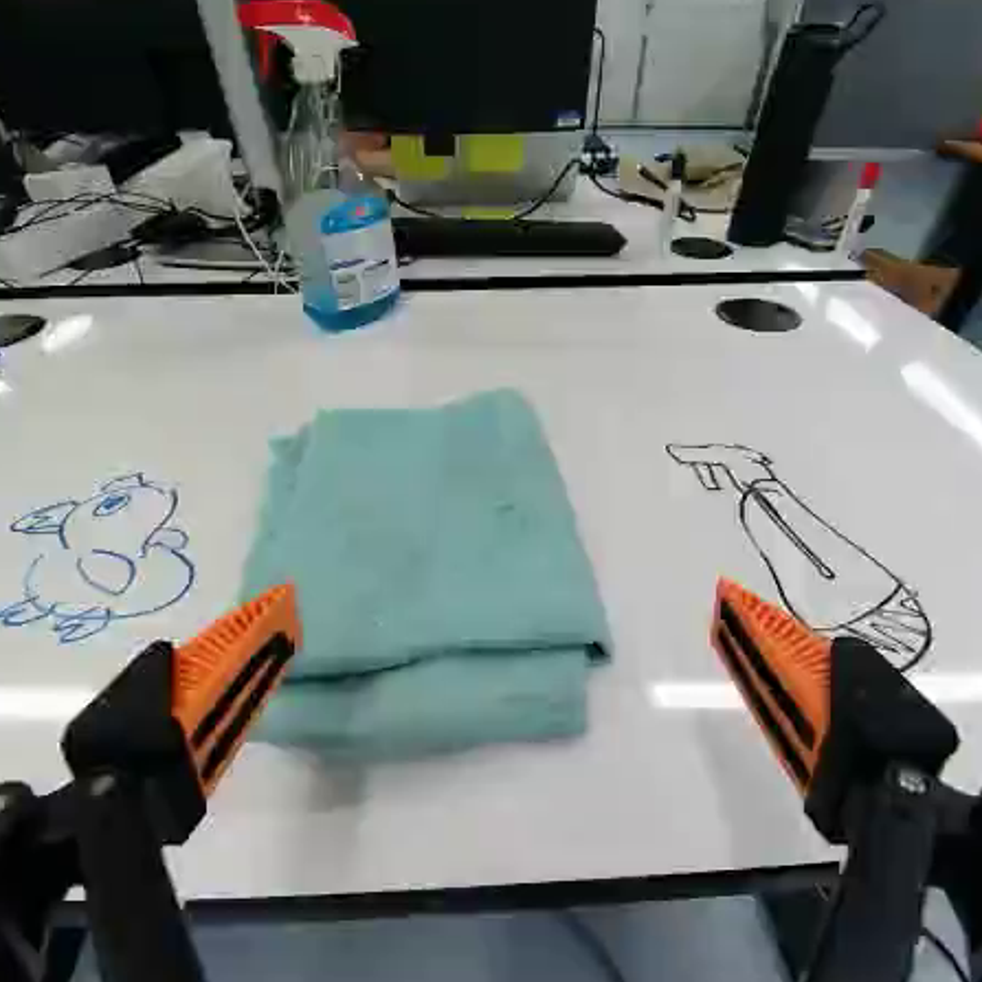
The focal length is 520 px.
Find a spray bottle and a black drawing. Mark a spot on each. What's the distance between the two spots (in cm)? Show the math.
Spray bottle: at (352, 185), depth ≈ 50.2 cm
Black drawing: at (820, 561), depth ≈ 30.9 cm
Difference across the image ≈ 46.9 cm
Depth difference = 50.2 - 30.9 = 19.3 cm
Distance = sqrt(difference across the image^2 + depth difference^2) = sqrt(46.9^2 + 19.3^2) = 50.7 cm
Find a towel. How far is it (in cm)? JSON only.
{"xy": [425, 539], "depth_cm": 30.7}
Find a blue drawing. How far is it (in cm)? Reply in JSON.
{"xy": [108, 572], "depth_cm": 30.5}
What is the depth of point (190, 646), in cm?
14.0
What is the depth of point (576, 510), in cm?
34.3
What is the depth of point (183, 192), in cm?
77.7
